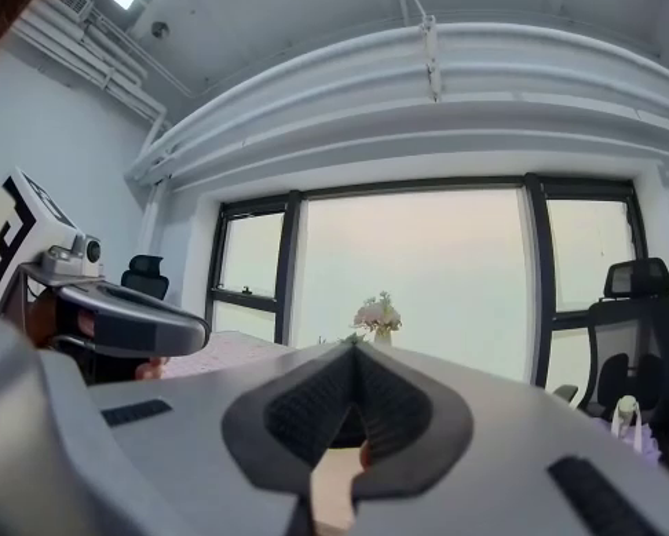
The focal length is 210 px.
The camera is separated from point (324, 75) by 0.724m.
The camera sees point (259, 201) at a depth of 1.794m.
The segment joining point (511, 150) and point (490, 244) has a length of 0.570m.
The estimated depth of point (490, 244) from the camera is 1.072m.
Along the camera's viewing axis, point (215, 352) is 0.885m out.
